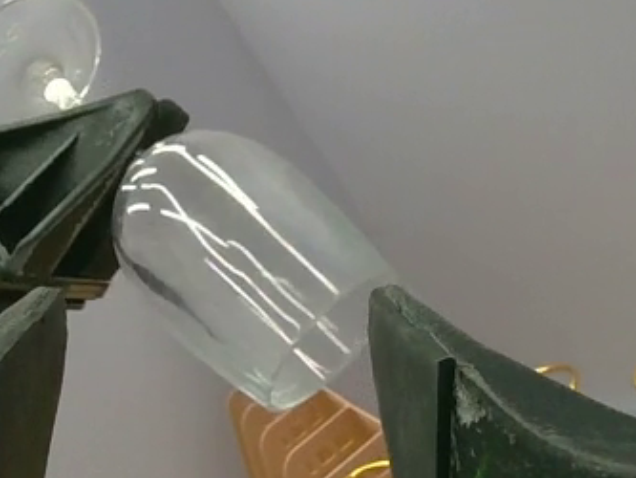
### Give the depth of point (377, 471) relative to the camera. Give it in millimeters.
616 millimeters.

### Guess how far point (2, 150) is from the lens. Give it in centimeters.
28.5 centimeters.

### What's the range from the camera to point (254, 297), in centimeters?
22.2 centimeters.

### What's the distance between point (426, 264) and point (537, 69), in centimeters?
37.7 centimeters.

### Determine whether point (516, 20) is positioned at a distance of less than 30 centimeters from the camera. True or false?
False.

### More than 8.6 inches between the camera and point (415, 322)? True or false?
False.

